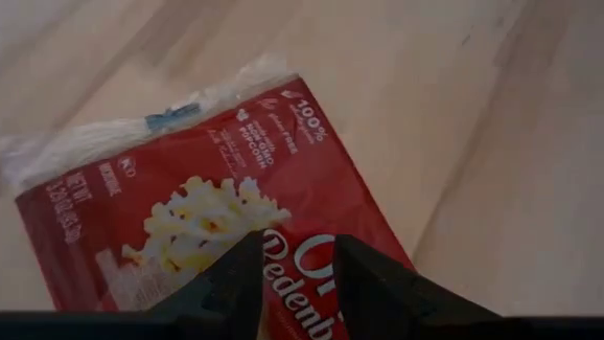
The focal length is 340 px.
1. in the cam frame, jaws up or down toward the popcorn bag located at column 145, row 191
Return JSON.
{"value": "up"}
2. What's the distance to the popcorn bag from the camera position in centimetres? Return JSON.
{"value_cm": 10}
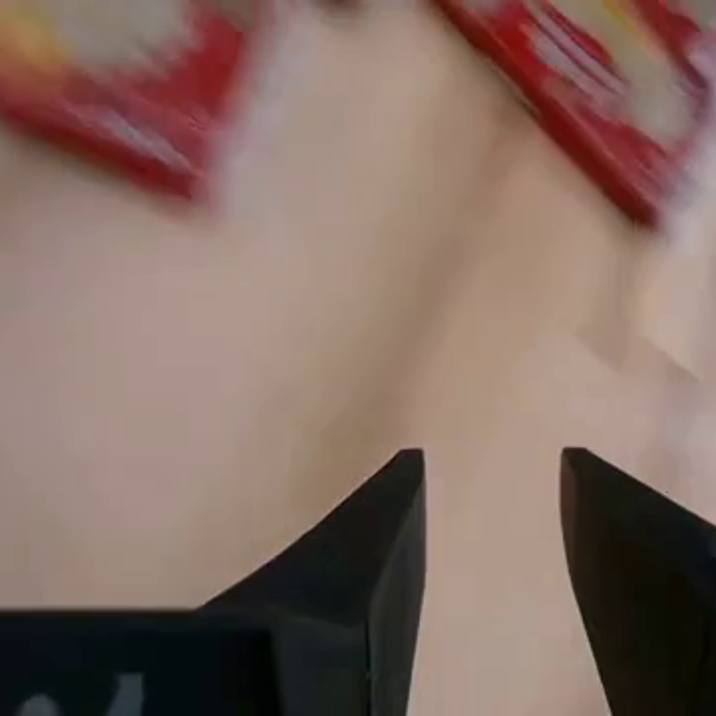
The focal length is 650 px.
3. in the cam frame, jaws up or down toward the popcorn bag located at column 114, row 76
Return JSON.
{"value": "up"}
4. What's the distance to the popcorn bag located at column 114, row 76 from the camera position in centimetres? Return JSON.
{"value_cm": 18}
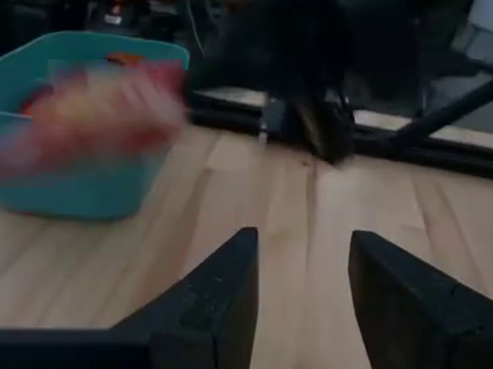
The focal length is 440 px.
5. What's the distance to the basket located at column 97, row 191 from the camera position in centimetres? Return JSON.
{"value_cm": 42}
